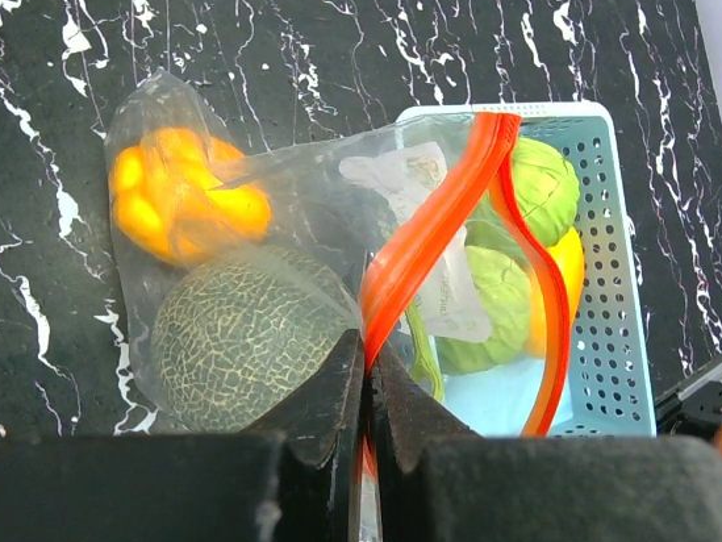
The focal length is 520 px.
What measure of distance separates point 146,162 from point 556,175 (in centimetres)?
27.0

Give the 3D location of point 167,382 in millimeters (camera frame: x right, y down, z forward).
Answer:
(-94, 54, 252)

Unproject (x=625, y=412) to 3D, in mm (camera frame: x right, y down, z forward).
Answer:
(233, 124, 443)

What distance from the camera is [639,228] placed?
55.4 cm

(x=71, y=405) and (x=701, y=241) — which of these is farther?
(x=701, y=241)

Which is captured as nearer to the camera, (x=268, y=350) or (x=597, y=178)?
(x=268, y=350)

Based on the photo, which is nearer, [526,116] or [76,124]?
[76,124]

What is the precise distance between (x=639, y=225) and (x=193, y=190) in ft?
1.580

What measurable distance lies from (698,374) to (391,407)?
0.646 m

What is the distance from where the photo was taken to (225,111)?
1.197ft

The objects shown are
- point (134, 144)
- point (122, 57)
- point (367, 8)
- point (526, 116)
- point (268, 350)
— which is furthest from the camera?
point (367, 8)

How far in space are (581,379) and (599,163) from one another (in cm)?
19.9

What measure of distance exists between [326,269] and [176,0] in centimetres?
22.7

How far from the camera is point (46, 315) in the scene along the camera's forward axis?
1.028 ft

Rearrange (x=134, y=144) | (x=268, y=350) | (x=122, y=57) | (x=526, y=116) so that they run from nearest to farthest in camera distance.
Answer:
(x=268, y=350) → (x=134, y=144) → (x=122, y=57) → (x=526, y=116)

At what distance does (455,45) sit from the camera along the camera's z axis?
455 millimetres

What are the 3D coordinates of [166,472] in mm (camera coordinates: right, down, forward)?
(-12, 12, 32)

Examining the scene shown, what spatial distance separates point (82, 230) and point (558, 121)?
354mm

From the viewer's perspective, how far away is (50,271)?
1.034 feet

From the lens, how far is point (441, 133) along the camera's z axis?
0.341 meters

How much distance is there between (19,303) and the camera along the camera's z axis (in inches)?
12.10

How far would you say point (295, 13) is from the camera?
0.391 metres

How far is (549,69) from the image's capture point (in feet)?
1.649
